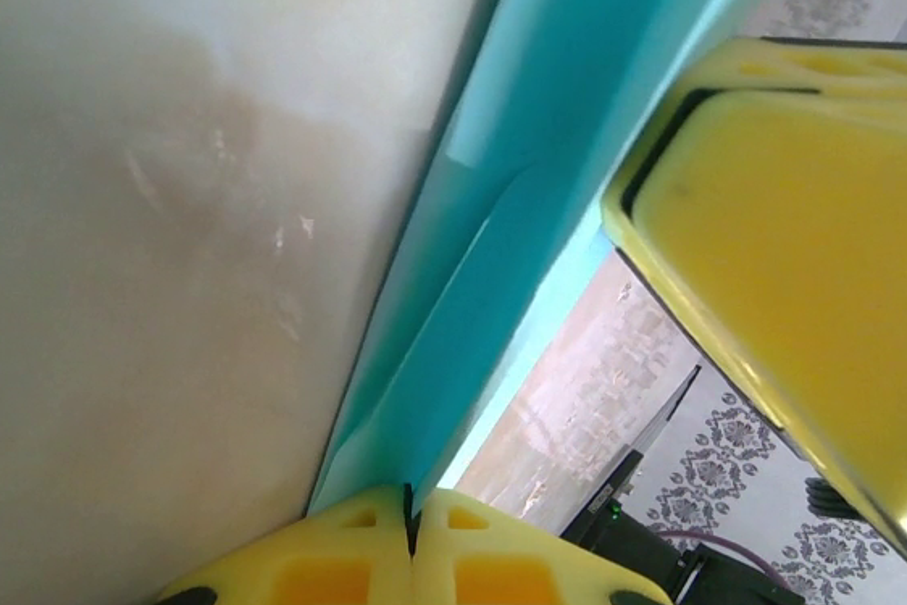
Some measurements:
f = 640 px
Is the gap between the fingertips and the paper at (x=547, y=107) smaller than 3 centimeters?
No

